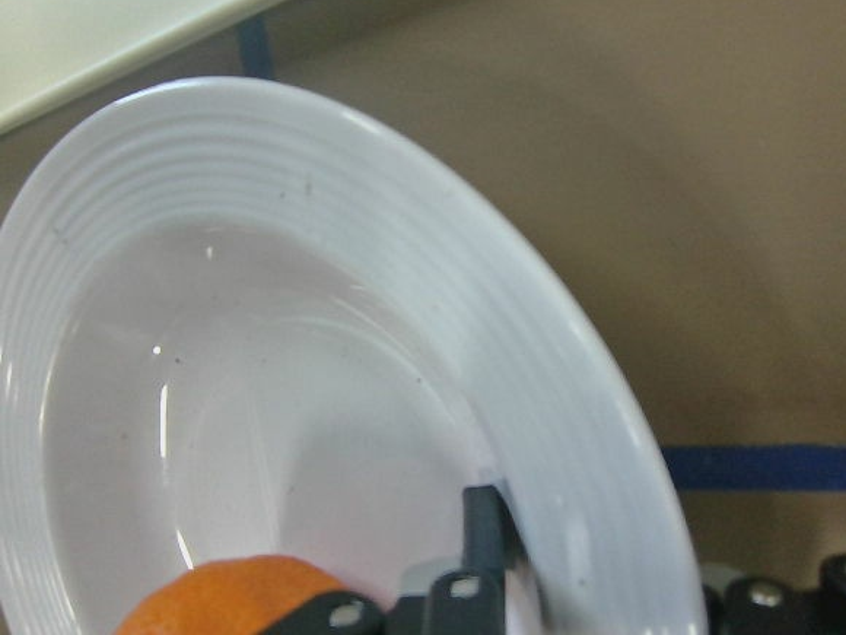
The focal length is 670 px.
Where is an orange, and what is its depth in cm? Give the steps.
Position in the image: (231, 597)
Endpoints: (133, 610), (342, 584)
Span in pixels = √((342 - 133)² + (610 - 584)²) = 211 px
True span ≈ 4.9 cm
Distance = focal length · true span / span in pixels = 670 · 4.9 / 211 = 15.6 cm
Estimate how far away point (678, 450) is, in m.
0.142
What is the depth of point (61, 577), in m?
0.197
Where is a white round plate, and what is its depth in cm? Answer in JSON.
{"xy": [280, 336], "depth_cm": 17.6}
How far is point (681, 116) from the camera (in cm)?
13.5
